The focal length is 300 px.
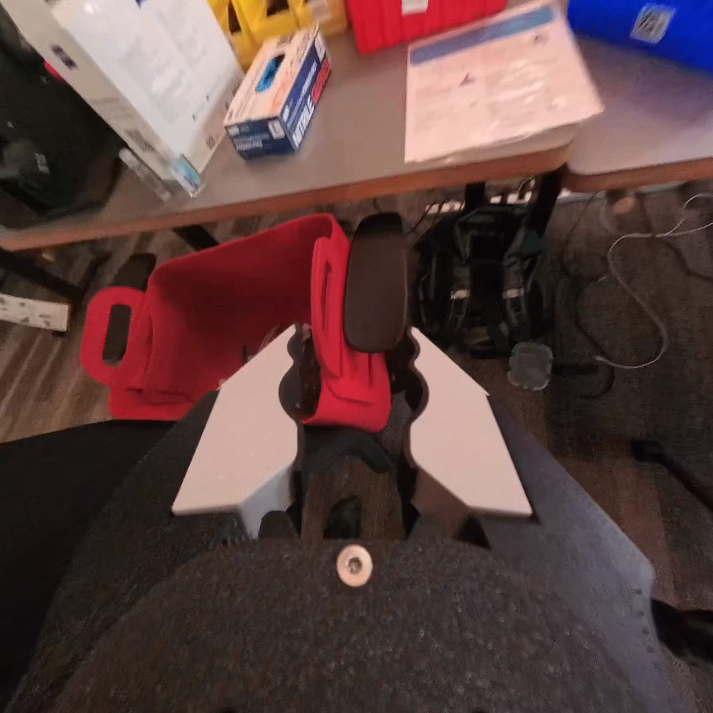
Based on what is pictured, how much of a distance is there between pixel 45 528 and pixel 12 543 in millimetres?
22

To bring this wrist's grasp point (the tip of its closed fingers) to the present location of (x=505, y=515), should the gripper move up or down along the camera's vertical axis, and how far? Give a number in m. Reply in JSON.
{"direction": "down", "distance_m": 0.047}

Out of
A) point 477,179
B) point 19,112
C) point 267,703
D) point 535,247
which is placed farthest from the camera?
point 535,247

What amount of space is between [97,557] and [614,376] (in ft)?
3.981

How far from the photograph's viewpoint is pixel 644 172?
1.212ft

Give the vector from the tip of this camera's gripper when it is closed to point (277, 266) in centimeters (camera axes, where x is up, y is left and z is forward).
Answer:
(15.9, 15.2, 42.0)

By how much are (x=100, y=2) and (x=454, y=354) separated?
1.070m

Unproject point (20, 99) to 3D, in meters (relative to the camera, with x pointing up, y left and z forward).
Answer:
(0.502, 0.656, 0.585)

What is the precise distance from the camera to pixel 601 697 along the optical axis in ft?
0.123

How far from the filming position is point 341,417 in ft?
1.396

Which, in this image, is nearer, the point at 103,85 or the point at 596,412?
the point at 103,85

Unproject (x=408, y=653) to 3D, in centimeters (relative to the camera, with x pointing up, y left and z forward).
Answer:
(-4.0, -0.7, 4.1)

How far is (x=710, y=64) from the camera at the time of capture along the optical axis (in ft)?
1.224

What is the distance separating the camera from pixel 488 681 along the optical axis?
39 millimetres

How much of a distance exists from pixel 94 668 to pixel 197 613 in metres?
0.013

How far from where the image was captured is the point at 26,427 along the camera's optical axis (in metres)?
1.611

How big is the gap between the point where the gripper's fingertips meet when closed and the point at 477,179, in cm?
37.9

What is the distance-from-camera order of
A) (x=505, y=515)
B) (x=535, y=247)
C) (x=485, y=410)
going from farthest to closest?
1. (x=535, y=247)
2. (x=485, y=410)
3. (x=505, y=515)

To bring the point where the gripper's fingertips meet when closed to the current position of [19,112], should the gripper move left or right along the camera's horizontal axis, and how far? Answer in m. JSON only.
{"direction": "left", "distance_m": 0.657}

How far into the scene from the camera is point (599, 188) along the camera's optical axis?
0.395 meters

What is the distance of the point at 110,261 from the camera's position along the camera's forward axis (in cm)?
193.3

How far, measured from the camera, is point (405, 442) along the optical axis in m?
0.077

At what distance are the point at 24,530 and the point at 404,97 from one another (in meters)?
0.712

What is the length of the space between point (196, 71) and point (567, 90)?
1.895 ft

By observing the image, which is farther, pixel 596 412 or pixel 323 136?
pixel 596 412

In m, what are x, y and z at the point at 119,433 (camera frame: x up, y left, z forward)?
(-0.115, 0.353, 0.445)

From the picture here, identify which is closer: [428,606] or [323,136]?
[428,606]
